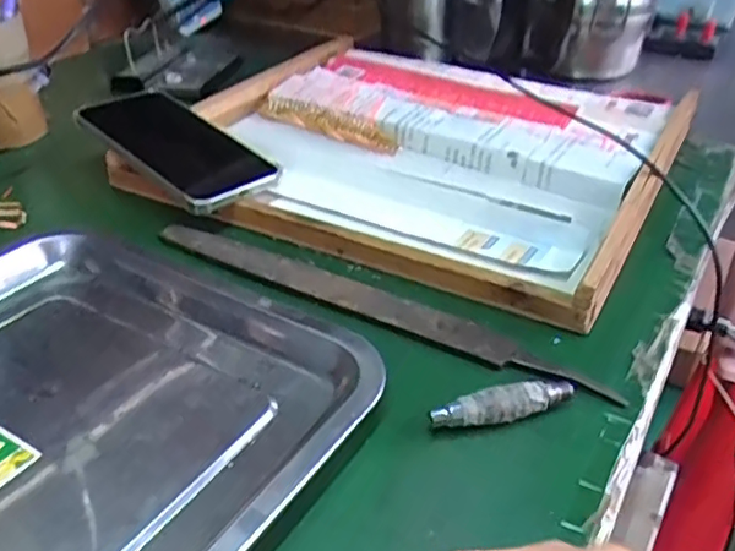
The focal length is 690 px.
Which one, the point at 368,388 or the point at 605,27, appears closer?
the point at 368,388

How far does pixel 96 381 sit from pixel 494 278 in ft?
0.731

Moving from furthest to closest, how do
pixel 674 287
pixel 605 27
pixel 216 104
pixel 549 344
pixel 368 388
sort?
pixel 605 27 > pixel 216 104 > pixel 674 287 > pixel 549 344 > pixel 368 388

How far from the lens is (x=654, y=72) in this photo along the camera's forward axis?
102.7cm

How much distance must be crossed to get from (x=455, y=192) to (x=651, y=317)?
0.155m

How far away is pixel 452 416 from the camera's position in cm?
31.9

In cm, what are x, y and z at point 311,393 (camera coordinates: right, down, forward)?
(-2.7, 5.8, 34.2)

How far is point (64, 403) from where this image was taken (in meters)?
0.335

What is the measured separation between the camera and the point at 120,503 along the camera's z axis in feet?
0.947

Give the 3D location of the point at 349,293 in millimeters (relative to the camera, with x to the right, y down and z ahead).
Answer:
(-10, 10, 404)

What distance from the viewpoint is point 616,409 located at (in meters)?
0.337

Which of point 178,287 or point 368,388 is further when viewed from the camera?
point 178,287

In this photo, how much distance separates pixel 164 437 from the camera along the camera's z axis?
0.319m

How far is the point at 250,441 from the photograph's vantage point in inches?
12.68

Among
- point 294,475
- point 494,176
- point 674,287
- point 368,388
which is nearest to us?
point 294,475

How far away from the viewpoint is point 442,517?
0.288 metres

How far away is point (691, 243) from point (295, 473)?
0.331 meters

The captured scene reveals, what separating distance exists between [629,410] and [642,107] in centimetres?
37.3

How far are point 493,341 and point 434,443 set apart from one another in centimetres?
7.9

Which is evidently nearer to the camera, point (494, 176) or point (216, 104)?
point (494, 176)

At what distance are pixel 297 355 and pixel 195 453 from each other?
0.238ft

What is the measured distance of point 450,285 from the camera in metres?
0.417

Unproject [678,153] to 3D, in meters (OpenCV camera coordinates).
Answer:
(0.263, -0.103, 0.587)
